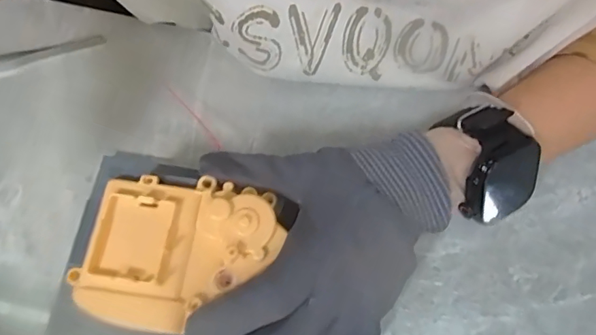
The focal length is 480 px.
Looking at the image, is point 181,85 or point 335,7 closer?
point 335,7

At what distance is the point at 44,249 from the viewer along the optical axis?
0.944 ft

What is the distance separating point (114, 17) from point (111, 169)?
11.9 cm

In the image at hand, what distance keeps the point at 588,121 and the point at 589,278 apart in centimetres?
9.1

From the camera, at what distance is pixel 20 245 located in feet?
0.95

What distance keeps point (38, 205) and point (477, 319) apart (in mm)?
271

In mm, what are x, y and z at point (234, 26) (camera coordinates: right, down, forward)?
(-36, -80, 277)

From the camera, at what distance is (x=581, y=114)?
257 mm

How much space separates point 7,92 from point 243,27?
173 millimetres

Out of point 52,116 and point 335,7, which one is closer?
point 335,7

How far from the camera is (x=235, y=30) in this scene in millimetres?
279

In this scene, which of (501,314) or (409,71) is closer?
(501,314)

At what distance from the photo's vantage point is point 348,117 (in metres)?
0.31

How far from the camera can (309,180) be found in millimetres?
241

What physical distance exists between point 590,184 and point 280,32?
0.21 meters

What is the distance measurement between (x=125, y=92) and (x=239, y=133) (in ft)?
0.27

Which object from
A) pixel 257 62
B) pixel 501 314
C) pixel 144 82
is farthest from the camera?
pixel 144 82

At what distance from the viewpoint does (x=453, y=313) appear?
26.9cm

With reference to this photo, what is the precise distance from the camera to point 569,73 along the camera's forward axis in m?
0.26

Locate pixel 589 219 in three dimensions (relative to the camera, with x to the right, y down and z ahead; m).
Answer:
(0.177, 0.032, 0.285)

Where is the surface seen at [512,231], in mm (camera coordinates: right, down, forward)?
(130, 39, 284)

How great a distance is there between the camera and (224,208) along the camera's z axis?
22.6 cm

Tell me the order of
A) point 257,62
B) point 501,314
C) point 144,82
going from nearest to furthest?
1. point 501,314
2. point 257,62
3. point 144,82
